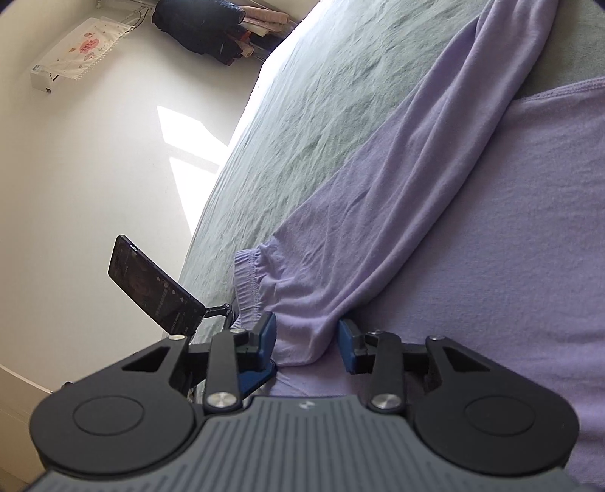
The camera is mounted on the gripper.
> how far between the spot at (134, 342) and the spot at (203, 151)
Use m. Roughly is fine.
1.39 metres
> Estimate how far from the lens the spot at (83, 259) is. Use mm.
1280 millimetres
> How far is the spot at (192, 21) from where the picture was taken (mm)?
1648 millimetres
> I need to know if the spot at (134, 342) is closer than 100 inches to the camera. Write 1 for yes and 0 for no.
1
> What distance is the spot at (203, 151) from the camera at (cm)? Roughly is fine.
188 centimetres
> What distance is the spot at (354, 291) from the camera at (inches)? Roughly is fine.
5 inches
